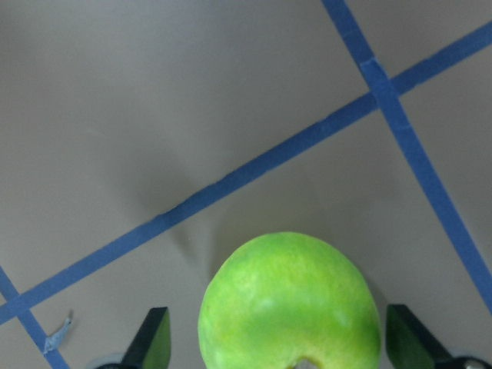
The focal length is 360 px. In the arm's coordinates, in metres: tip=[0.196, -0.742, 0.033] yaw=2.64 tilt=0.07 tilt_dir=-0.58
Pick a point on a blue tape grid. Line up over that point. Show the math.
Blue tape grid: pixel (18, 305)
Going straight down, the gripper lands at: (275, 313)
Offset right in the picture ≈ -0.152 m
Offset up in the picture ≈ -0.015 m (measured in the arm's xy plane; from this camera angle, the point appears above the landing spot)
Picture right, in the arm's axes = (cos(yaw), sin(yaw)) = (cos(2.64), sin(2.64)) = (-0.877, 0.481)
Picture up, in the arm's axes = (-sin(yaw), cos(yaw)) = (-0.481, -0.877)
Move = offset right × picture right + offset up × picture up = -0.152 × (-0.877, 0.481) + (-0.015) × (-0.481, -0.877) = (0.141, -0.060) m
New position = tip + move = (0.196, -0.742) + (0.141, -0.060) = (0.337, -0.802) m
Length of the move = √(0.141² + (-0.060)²) = 0.153 m
Lined up before the move (within 0.02 m)? 0.153 ≥ 0.02, so no
